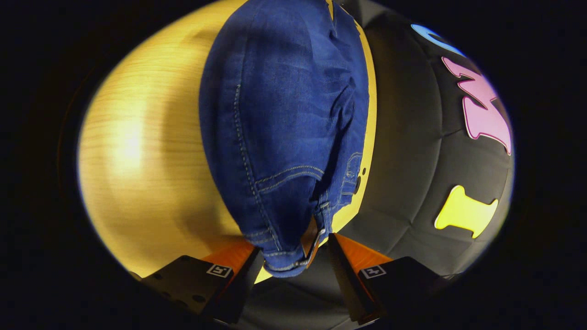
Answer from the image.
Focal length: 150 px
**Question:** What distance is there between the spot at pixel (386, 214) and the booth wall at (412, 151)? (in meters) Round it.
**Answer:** 0.28 meters

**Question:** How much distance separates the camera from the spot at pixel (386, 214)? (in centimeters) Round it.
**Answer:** 46 centimeters

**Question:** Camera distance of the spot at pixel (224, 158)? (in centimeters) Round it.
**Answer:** 9 centimeters

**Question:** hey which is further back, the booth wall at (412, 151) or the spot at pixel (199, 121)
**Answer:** the booth wall at (412, 151)

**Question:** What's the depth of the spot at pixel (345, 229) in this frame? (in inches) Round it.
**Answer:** 25 inches

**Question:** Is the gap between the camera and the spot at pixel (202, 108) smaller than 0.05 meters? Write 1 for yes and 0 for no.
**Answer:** 0

